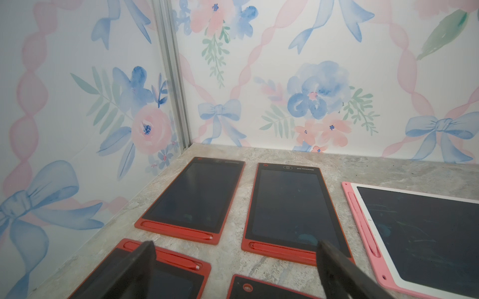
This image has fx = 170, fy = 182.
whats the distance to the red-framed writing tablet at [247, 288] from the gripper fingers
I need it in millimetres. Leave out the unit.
133
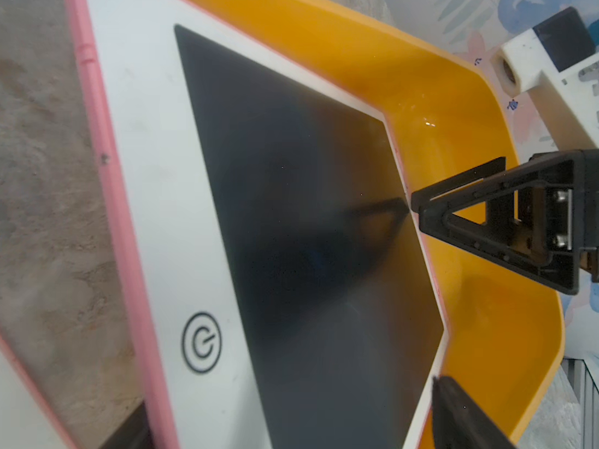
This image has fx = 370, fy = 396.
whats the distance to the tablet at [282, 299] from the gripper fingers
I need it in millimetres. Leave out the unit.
25
